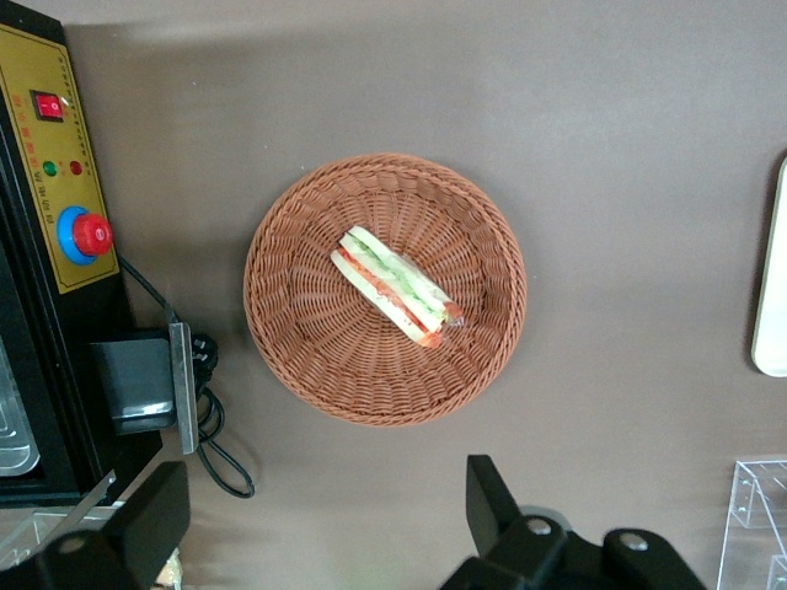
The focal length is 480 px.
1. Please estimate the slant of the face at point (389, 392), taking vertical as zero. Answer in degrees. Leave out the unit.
35
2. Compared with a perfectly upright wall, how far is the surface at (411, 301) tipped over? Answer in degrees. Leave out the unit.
49
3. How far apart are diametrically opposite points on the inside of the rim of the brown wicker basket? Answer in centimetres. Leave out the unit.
27
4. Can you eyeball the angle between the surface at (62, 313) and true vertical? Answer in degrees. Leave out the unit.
4
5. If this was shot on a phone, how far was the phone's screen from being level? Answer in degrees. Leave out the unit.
16
